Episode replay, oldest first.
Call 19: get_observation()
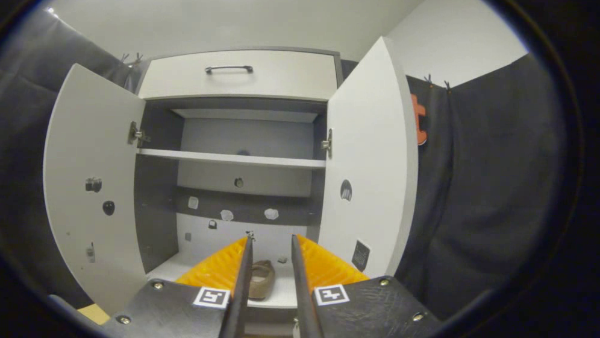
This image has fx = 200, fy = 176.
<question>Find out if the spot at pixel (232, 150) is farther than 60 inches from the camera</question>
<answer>No</answer>
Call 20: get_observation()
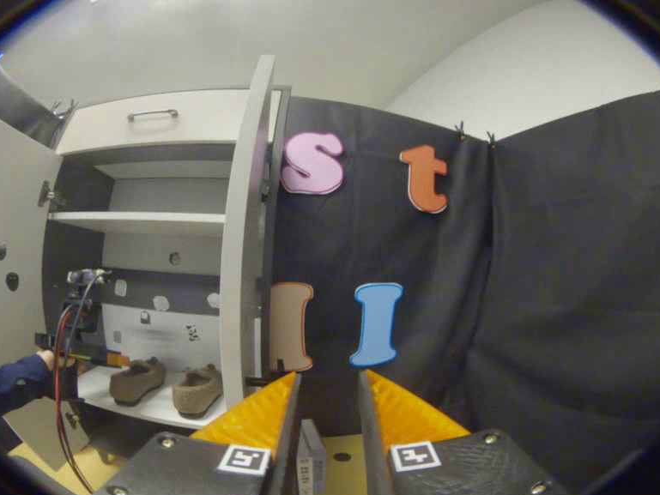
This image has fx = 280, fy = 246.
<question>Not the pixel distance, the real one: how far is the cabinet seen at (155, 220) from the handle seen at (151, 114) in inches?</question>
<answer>9.6 inches</answer>
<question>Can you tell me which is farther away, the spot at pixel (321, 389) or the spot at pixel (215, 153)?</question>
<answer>The spot at pixel (321, 389)</answer>
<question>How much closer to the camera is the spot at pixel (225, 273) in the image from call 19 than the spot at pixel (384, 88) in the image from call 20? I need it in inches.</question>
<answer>70.2 inches</answer>
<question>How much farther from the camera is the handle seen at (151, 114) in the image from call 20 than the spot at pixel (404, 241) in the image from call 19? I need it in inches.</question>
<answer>9.5 inches</answer>
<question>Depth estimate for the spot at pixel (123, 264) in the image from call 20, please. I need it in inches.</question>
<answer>24.4 inches</answer>
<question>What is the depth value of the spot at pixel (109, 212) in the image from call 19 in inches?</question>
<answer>9.7 inches</answer>
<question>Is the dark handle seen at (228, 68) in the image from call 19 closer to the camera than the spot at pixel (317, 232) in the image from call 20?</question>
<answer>Yes</answer>
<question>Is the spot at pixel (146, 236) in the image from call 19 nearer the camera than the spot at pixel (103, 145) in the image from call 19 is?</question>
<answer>No</answer>
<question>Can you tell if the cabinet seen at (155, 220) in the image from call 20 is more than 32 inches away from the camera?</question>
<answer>No</answer>
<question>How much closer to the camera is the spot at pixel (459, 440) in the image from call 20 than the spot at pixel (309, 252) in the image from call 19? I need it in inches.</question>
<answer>2.3 inches</answer>
